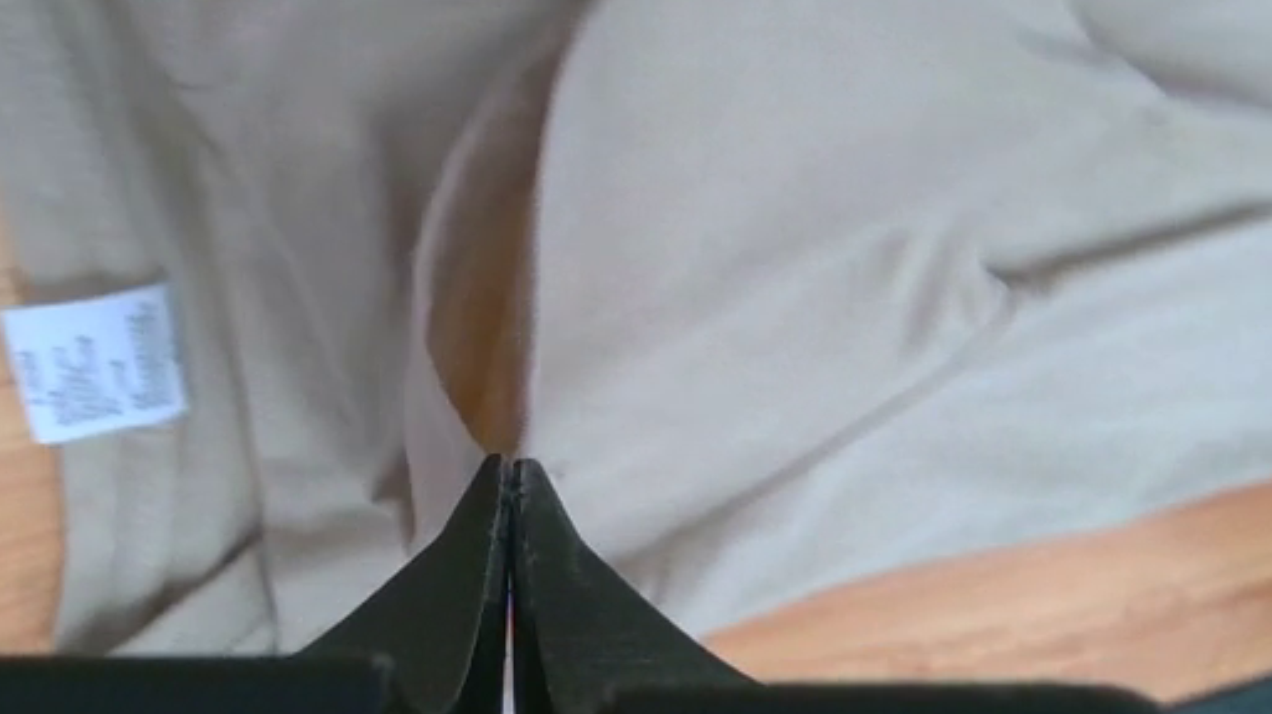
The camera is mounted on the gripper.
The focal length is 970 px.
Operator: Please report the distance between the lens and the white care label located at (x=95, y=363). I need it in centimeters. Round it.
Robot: 19
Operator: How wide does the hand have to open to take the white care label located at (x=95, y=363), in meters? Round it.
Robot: 0.03
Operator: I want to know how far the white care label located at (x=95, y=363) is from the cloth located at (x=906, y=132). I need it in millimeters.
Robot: 174
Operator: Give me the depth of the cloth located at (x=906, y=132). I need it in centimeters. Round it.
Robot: 21
